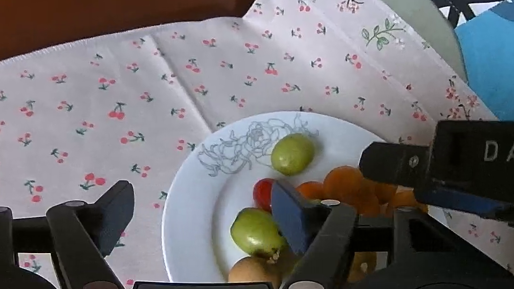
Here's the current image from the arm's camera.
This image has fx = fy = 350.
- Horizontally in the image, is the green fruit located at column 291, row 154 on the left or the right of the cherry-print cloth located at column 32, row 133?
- Right.
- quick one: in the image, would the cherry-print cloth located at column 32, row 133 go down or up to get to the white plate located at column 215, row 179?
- Down.
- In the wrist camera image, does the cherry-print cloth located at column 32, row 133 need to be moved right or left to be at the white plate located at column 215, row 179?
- Right.
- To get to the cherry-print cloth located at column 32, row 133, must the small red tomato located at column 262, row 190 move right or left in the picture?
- Left.
